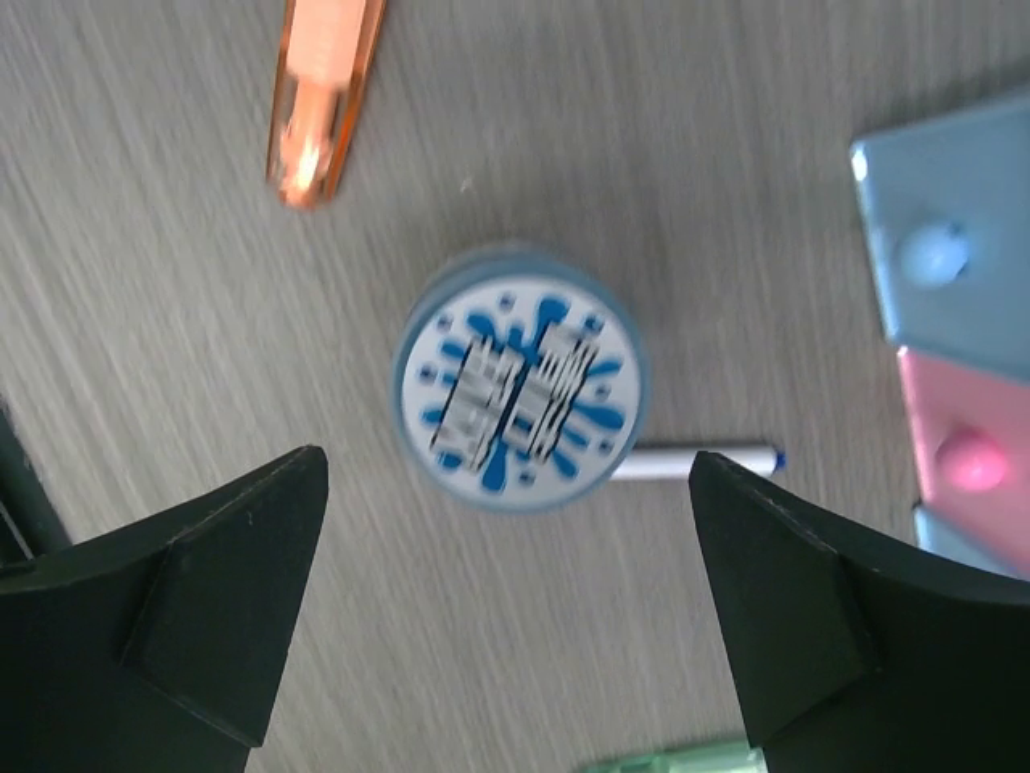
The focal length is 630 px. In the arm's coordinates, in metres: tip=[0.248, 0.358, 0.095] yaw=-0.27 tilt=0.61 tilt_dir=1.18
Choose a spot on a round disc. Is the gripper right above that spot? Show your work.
Round disc: at (520, 374)
Spot straight below the gripper: (503, 448)
Offset right in the picture: about 0.004 m
Offset up in the picture: about 0.019 m
Picture right, in the arm's axes = (cos(yaw), sin(yaw)) = (cos(-0.27), sin(-0.27)) = (0.964, -0.267)
Picture up, in the arm's axes = (-sin(yaw), cos(yaw)) = (0.267, 0.964)
Move = offset right * picture right + offset up * picture up = 0.004 * (0.964, -0.267) + 0.019 * (0.267, 0.964) = (0.009, 0.017) m
New position = tip + move = (0.248, 0.358) + (0.009, 0.017) = (0.257, 0.375) m
Distance to move = sqrt(0.009^2 + 0.017^2) = 0.019 m
Lined up (within 0.02 m)? 0.019 < 0.02, so yes
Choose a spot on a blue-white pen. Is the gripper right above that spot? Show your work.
Blue-white pen: at (657, 464)
Spot straight below the gripper: (503, 448)
Offset right in the picture: about 0.060 m
Offset up in the picture: about -0.032 m
Picture right, in the arm's axes = (cos(yaw), sin(yaw)) = (cos(-0.27), sin(-0.27)) = (0.964, -0.267)
Picture up, in the arm's axes = (-sin(yaw), cos(yaw)) = (0.267, 0.964)
Move = offset right * picture right + offset up * picture up = 0.060 * (0.964, -0.267) + (-0.032) * (0.267, 0.964) = (0.049, -0.047) m
New position = tip + move = (0.248, 0.358) + (0.049, -0.047) = (0.297, 0.311) m
Distance to move = sqrt(0.049^2 + (-0.047)^2) = 0.068 m
Lined up (within 0.02 m)? 0.068 >= 0.02, so no
